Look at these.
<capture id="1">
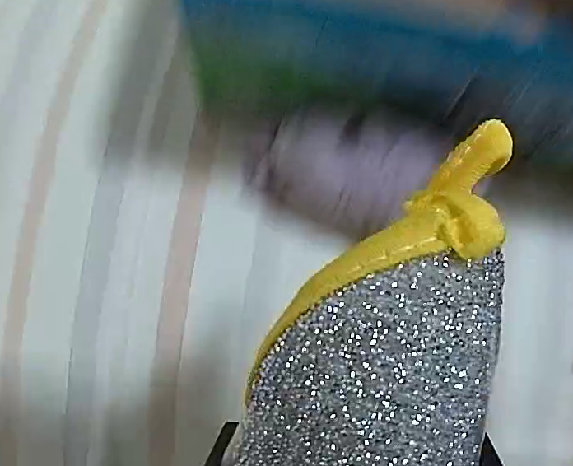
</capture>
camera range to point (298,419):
9 cm
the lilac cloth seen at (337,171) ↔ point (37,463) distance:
23 cm
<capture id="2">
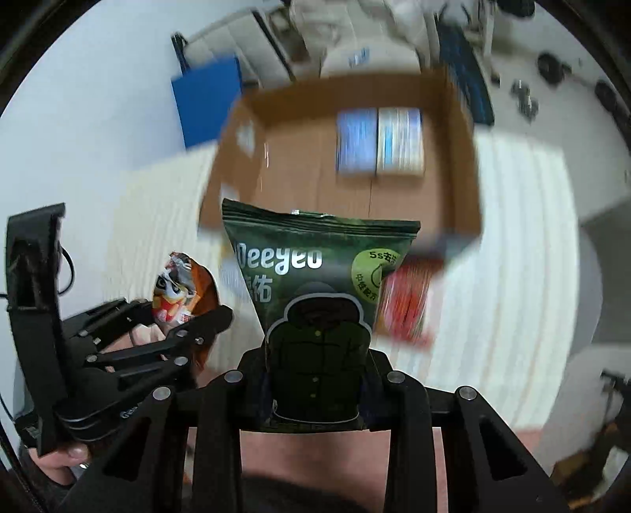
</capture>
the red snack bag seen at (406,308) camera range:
31 cm
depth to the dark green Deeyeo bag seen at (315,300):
7 cm
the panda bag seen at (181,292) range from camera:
17 cm
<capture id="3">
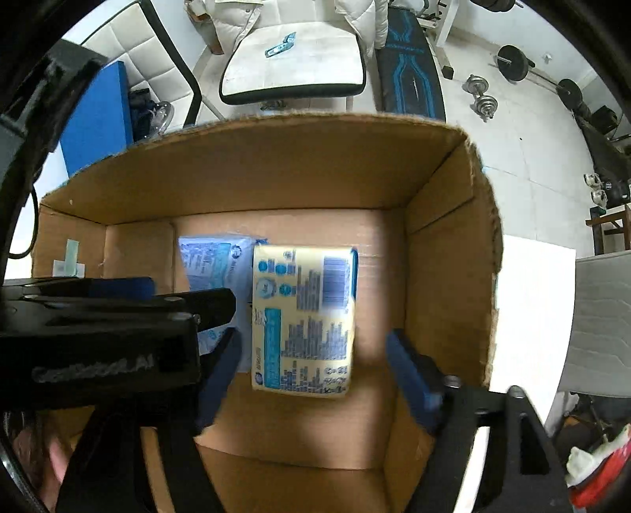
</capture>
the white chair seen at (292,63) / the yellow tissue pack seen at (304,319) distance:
75 cm
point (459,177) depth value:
9 cm
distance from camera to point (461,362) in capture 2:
28 cm
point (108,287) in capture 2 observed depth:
58 cm
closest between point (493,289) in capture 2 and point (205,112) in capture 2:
Point (493,289) in capture 2
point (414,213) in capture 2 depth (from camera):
31 cm
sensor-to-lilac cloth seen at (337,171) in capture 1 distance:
24 cm
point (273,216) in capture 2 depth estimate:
8 cm
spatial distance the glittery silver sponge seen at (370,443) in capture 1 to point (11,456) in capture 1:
26 cm
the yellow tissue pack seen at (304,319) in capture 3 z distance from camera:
14 cm
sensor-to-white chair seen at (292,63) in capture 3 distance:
54 cm
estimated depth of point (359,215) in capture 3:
18 cm
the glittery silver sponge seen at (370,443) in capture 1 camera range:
9 cm
